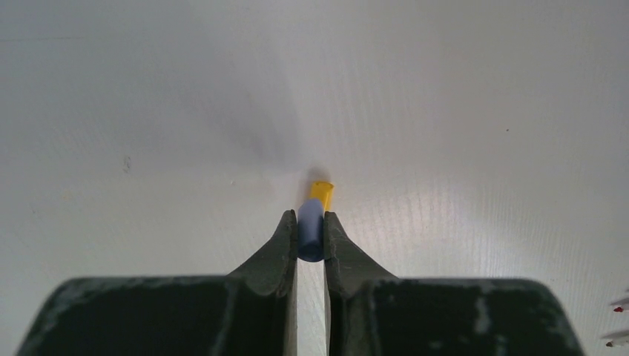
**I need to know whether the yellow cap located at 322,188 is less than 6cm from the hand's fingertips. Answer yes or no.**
Yes.

